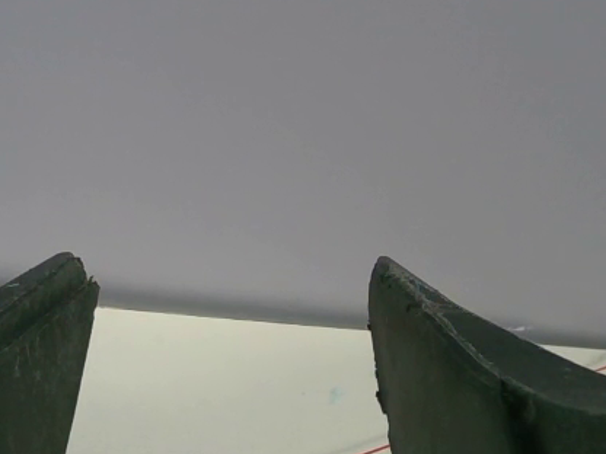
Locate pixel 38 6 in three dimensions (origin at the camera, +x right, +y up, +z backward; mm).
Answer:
(-177, 147, -400)

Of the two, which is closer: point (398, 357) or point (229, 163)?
point (398, 357)

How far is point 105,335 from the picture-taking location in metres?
0.575

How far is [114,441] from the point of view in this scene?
1.664ft

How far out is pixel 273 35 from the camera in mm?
435

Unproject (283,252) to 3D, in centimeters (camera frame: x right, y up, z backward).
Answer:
(-2.0, -2.3, -58.9)

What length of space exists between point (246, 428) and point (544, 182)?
331 mm

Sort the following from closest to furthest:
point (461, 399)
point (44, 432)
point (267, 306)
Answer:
point (461, 399) < point (44, 432) < point (267, 306)

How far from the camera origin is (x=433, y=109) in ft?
1.622

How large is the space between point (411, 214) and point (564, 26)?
0.196 m

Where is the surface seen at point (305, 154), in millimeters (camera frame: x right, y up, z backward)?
(1, 59, -513)

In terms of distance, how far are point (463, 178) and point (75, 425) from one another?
0.382 m

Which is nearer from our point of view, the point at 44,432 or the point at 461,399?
the point at 461,399

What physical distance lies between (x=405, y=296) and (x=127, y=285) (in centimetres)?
52.3

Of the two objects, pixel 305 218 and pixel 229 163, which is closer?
pixel 229 163

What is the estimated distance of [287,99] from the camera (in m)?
0.473

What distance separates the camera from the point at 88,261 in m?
0.574

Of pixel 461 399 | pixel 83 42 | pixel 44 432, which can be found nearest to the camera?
pixel 461 399

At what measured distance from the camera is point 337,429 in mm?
570

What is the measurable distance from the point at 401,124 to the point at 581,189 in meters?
0.185

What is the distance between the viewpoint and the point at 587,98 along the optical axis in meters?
0.501

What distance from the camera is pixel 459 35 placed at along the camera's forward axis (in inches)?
17.73
